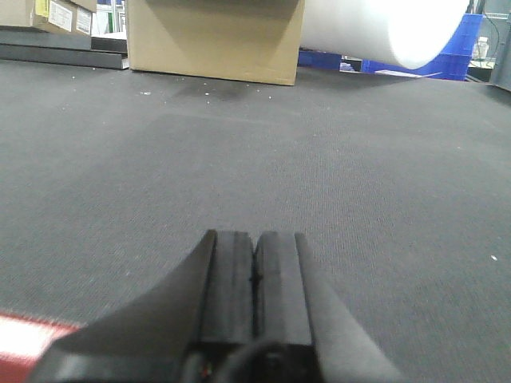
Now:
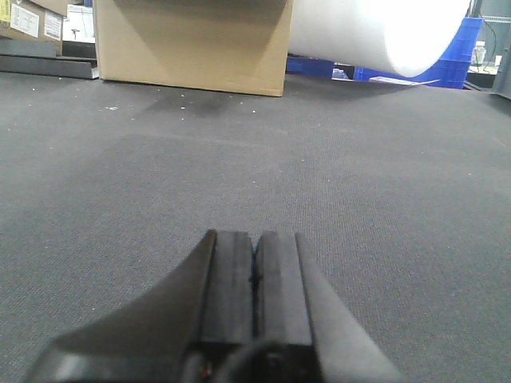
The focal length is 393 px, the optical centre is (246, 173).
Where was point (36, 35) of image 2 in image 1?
[69, 29]
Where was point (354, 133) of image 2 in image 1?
[359, 116]
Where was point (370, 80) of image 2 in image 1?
[376, 72]
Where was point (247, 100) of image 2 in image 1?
[263, 88]
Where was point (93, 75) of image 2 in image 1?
[124, 66]
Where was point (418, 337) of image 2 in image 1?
[404, 247]
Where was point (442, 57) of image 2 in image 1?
[444, 52]
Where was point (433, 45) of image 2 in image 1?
[434, 39]
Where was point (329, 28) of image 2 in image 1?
[338, 23]
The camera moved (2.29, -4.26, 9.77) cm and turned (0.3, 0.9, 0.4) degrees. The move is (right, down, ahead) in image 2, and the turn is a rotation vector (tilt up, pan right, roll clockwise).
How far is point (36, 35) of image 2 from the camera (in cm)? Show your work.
Match in image 1: (69, 29)
Lens distortion: small
With the camera's turn undone = (69, 29) rotated by (-0.3, -0.9, -0.4) degrees = (61, 32)
Disparity in x = 61 - 36 = 25 px
Pixels from centre = 61 - 246 = -185 px
Depth = (focal length × move right - pixels from centre × move ahead) / disparity = (393 × 2.29 - (-185) × 9.77) / 25 = (899.97 - (-1807.45)) / 25 = 2707.42 / 25 = 108.3 cm
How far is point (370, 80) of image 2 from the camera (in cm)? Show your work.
Match in image 1: (376, 72)
Lens distortion: small
With the camera's turn undone = (376, 72) rotated by (-0.3, -0.9, -0.4) degrees = (368, 74)
Disparity in y = 74 - 80 = -6 px, too small to triangulate
Estimated depth ≈ 129.7 cm
